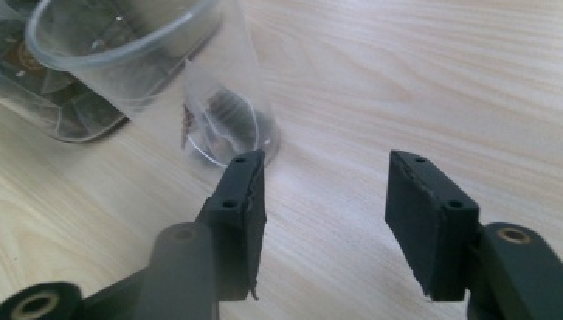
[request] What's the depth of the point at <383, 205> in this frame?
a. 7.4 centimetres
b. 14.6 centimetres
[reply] b. 14.6 centimetres
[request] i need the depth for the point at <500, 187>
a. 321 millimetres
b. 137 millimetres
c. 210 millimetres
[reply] b. 137 millimetres
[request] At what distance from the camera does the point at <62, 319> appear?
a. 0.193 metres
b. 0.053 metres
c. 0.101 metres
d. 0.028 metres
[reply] b. 0.053 metres
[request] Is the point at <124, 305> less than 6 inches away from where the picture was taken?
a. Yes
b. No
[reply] a. Yes
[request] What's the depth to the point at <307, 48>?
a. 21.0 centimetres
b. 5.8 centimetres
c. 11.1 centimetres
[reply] a. 21.0 centimetres
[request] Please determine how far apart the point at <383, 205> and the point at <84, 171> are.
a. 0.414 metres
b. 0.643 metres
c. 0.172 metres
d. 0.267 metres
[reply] c. 0.172 metres
